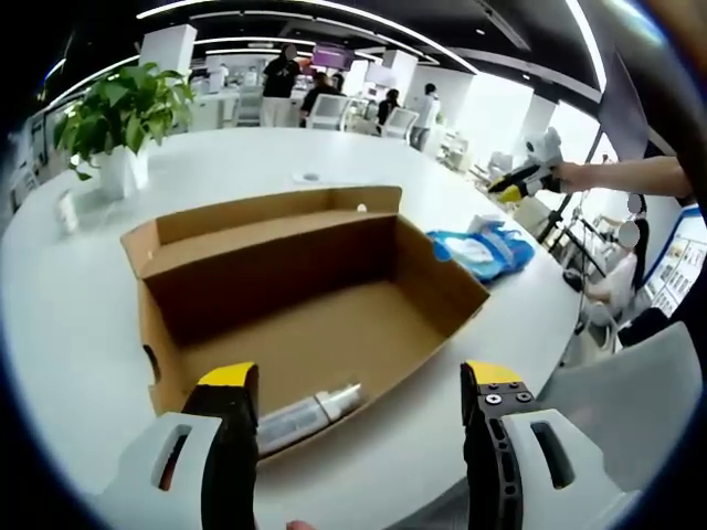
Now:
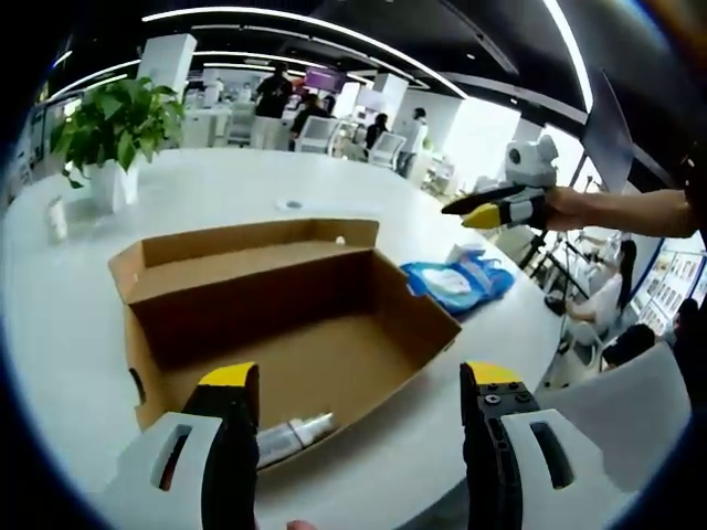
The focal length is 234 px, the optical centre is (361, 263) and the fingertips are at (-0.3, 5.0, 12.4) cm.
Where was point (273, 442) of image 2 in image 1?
[298, 418]
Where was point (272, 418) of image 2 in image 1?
[297, 392]
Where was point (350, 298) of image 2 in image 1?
[374, 266]
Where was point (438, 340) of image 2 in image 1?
[466, 307]
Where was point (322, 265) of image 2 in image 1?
[344, 231]
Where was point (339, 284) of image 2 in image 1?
[363, 250]
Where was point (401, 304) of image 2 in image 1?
[427, 270]
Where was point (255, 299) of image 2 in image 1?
[276, 268]
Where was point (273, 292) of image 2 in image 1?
[294, 259]
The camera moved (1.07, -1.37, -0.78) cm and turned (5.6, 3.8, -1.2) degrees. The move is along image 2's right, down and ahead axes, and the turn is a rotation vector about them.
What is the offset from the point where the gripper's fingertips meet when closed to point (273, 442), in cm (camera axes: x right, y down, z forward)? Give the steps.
Match in image 1: (298, 418)
Lens distortion: too large to triangulate
Depth by eye: about 13.8 cm
Right of the camera: about -7.1 cm
Down from the camera: about 14.4 cm
From the fingertips = (right, down, depth) - fingertips = (-7.1, 14.4, 13.8) - (-0.3, 5.0, 12.4) = (-6.8, 9.4, 1.4) cm
Between the fingers? no
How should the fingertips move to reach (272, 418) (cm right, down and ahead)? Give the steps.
Match in image 1: (297, 392)
Lens distortion: too large to triangulate
Depth by eye: about 17.3 cm
Right of the camera: about -8.4 cm
Down from the camera: about 14.6 cm
From the fingertips = (right, down, depth) - fingertips = (-8.4, 14.6, 17.3) - (-0.3, 5.0, 12.4) = (-8.1, 9.6, 4.9) cm
Between the fingers? no
